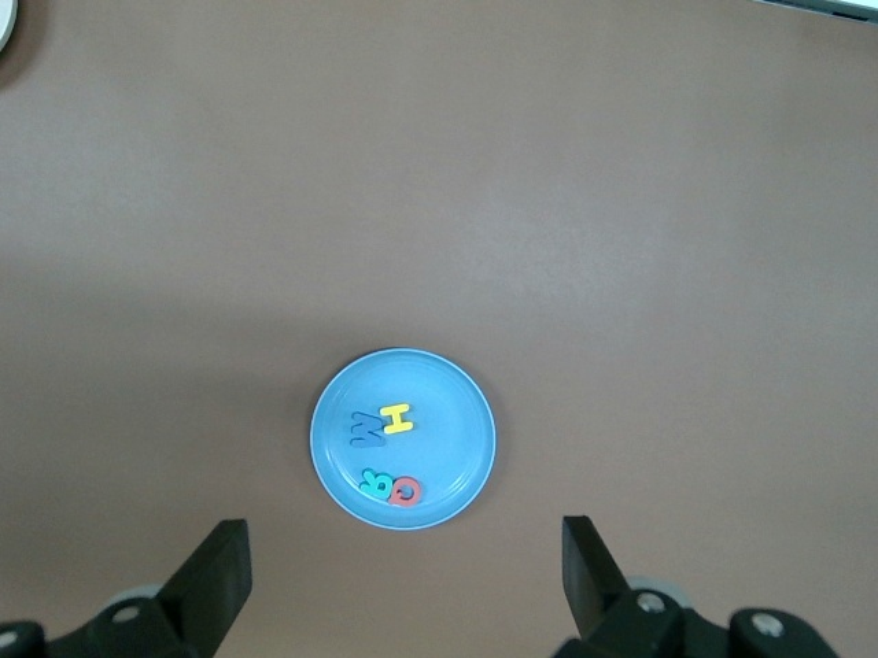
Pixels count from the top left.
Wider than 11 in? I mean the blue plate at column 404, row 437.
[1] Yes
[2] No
[2] No
